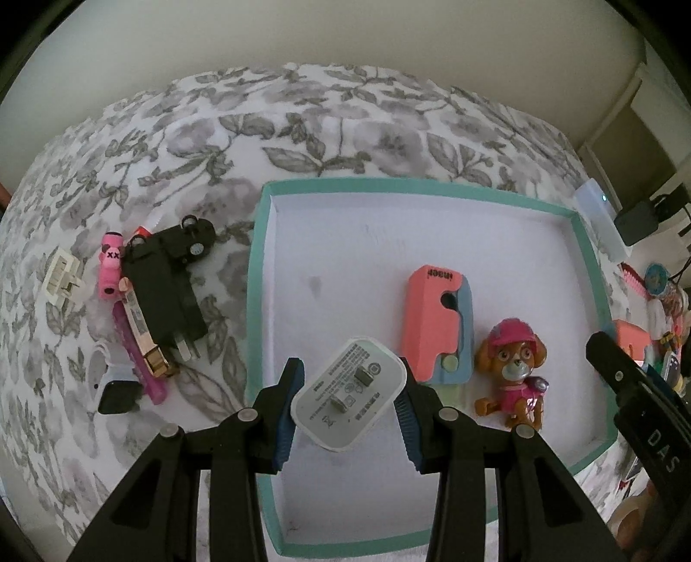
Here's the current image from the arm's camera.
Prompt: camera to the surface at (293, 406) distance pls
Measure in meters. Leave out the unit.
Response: 0.084

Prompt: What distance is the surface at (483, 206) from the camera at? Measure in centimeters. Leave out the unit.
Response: 18.9

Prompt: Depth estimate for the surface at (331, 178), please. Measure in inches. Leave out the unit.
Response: 6.4

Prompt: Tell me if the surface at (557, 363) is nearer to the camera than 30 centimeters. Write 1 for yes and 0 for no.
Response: 1

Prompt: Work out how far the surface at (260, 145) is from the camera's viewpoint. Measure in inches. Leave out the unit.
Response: 8.3

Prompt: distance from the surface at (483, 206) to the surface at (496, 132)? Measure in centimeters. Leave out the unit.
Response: 16.5

